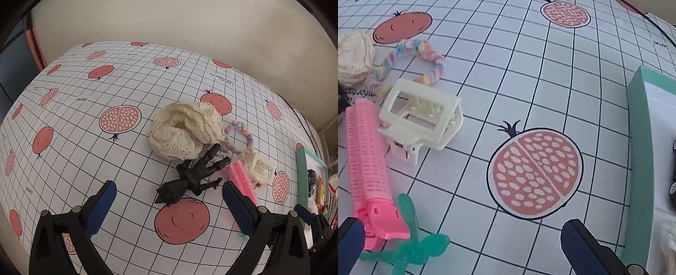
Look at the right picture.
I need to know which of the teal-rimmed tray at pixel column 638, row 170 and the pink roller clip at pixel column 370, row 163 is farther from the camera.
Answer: the teal-rimmed tray
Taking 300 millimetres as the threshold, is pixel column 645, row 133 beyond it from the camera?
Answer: no
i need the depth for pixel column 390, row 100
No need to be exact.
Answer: approximately 147 millimetres
